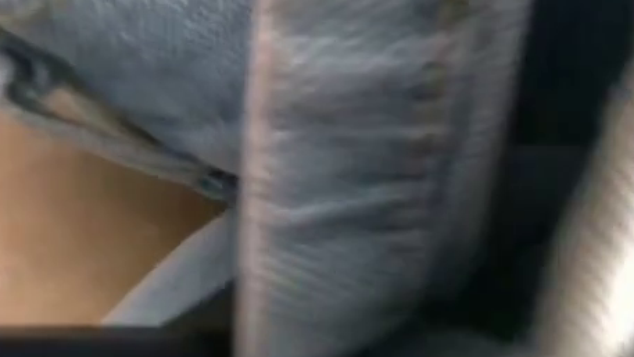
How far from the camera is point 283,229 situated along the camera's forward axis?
0.06 m

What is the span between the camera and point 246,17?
0.07 metres

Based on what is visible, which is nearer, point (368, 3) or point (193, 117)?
point (368, 3)

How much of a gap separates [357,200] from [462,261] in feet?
0.07

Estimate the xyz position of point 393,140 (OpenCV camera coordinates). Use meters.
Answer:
(0.010, -0.005, 0.061)

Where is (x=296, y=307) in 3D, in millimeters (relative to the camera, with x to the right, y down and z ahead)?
(-3, 18, 64)

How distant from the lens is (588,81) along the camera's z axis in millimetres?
60

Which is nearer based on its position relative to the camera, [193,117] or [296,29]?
[296,29]

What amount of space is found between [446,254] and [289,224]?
0.03 metres

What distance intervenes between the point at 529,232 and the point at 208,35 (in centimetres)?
6.0

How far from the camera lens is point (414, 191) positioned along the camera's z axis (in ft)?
0.21

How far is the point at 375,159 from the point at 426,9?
2.1cm

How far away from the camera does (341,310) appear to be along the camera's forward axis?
0.06 metres

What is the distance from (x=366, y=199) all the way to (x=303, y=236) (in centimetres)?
1.0

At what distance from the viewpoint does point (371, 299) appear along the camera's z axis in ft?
0.21

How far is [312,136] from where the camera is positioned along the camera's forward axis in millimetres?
60

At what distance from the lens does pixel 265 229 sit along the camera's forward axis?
0.06 m

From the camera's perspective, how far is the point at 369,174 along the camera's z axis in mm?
62

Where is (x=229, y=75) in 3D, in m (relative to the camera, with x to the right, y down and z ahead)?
(-0.014, -0.017, 0.076)
